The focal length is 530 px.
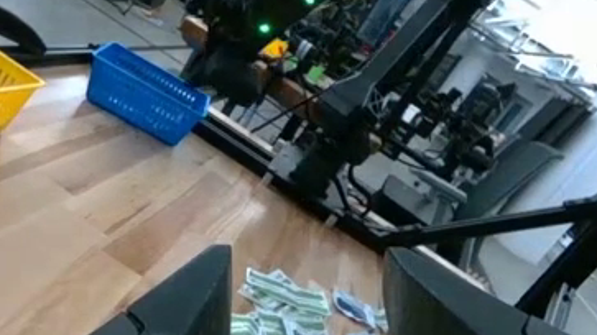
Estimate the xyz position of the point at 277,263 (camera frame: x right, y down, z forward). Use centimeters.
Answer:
(-2.3, 10.0, 55.0)

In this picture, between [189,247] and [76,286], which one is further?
[189,247]

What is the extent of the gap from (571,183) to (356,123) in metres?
3.51

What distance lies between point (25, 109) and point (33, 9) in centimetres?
344.9

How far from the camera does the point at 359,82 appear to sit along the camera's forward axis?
725mm

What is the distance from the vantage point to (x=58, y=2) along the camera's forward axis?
3.89 metres

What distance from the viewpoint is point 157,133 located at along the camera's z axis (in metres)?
0.65

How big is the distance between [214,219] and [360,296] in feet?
0.62

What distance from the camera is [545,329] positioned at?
0.236ft

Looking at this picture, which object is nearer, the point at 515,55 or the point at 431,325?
the point at 431,325

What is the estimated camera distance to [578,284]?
74.1 cm

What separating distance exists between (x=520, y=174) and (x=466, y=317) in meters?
2.18

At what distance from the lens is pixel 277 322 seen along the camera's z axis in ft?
1.45

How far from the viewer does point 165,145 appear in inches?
25.83

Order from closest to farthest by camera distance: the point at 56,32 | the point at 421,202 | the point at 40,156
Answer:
the point at 40,156, the point at 421,202, the point at 56,32

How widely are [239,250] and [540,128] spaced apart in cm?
309.1

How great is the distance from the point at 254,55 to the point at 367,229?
0.30 m

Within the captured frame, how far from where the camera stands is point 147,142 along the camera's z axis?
62.9cm

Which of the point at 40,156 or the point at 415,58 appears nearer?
the point at 40,156

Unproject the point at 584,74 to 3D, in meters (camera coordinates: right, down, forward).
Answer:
(2.135, -0.692, 4.157)

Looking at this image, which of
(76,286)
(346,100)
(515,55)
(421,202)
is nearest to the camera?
(76,286)

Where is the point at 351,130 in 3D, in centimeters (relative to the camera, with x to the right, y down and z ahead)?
(6.9, -4.9, 72.6)

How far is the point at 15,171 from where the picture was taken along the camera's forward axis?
417mm
